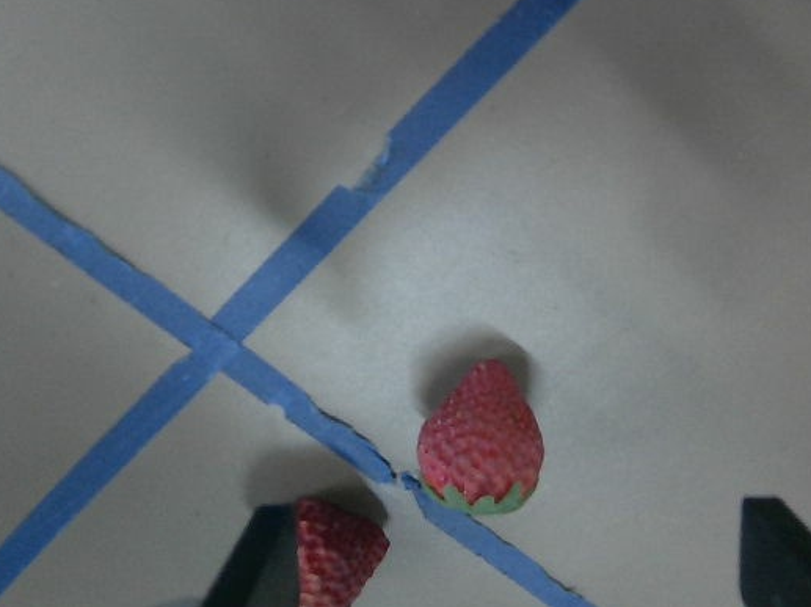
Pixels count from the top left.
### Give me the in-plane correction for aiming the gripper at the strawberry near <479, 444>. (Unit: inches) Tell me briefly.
Approximately 0.3 in to the left and 0.5 in up.

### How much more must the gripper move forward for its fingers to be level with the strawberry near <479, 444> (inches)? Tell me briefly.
Roughly 0.5 in.

